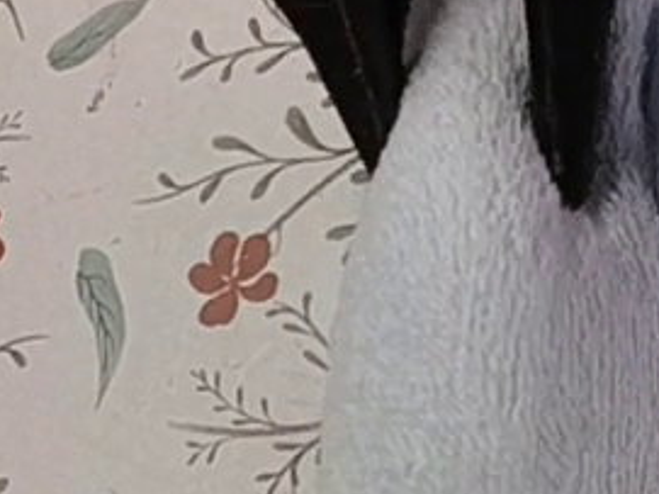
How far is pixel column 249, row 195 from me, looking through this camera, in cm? Looks like 16 centimeters.
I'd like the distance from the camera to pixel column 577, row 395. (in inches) About 4 inches.
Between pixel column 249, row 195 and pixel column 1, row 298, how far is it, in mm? Approximately 57 millimeters.
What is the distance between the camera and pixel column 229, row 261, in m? I'd say 0.16 meters.
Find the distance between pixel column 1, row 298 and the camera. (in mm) 166 millimeters.
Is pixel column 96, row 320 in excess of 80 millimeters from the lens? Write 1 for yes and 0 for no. 1
